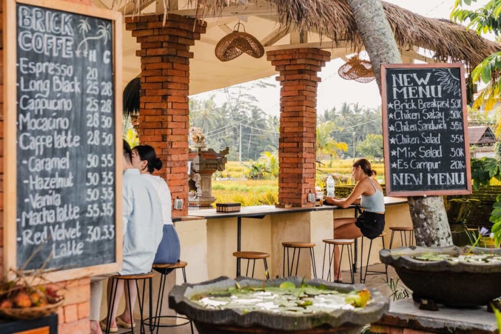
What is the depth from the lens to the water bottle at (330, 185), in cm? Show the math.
Edges: (330, 174), (330, 197)
Real size parallel to the image plane ~ 30.7 cm
Size in the image = 197 - 174 = 23 px
Focal length ~ 580 px
Depth = focal length * real size / size in the image = 580 * 30.7 / 23 = 774.2 cm
